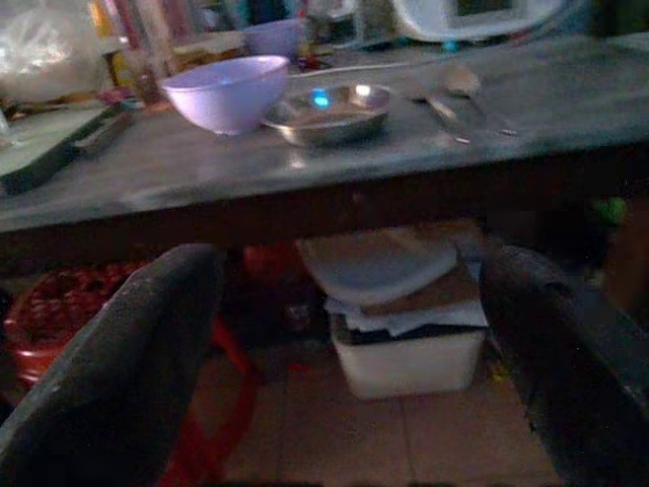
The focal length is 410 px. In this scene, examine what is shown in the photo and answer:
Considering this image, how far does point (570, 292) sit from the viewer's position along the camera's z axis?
75 mm

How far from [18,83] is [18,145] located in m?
0.168

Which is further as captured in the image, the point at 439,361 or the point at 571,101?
the point at 439,361

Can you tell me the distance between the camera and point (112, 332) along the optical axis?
0.063 m

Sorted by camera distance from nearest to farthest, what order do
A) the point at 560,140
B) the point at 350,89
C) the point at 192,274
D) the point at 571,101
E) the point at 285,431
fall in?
the point at 192,274
the point at 560,140
the point at 571,101
the point at 350,89
the point at 285,431

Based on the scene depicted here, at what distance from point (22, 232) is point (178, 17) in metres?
0.479

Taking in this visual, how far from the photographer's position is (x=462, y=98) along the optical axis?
1.417ft

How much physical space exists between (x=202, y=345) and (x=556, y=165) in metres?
0.365

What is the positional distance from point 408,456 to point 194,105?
746 millimetres

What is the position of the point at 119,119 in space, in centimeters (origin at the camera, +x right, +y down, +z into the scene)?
(-30.6, -18.4, 59.9)

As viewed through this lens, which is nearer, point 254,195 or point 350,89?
point 254,195

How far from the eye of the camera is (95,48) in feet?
2.125

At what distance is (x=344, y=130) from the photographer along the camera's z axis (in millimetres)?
375

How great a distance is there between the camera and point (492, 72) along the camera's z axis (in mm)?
507

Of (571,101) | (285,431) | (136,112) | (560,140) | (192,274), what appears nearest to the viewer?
(192,274)

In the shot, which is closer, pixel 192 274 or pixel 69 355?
pixel 69 355

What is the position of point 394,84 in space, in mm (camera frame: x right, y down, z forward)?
(83, -202, 518)

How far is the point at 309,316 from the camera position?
99.0cm

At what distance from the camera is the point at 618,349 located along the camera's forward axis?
62 millimetres

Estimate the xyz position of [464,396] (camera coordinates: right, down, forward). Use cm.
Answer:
(29.0, 32.2, 88.1)

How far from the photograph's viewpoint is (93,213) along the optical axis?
1.226 ft

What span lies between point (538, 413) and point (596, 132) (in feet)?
1.133

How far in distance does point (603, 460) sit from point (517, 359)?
0.025 metres
